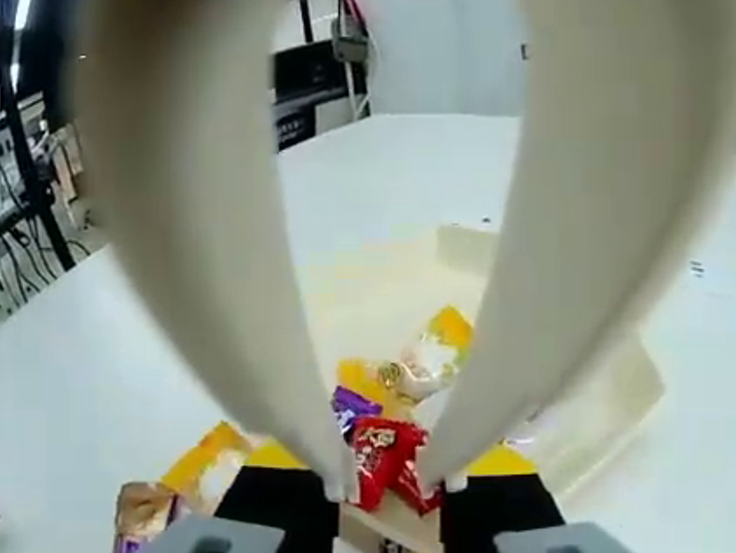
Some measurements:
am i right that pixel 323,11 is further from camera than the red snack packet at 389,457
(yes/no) Yes
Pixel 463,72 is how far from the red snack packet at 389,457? 2.42m
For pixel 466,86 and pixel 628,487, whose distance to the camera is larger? Pixel 466,86
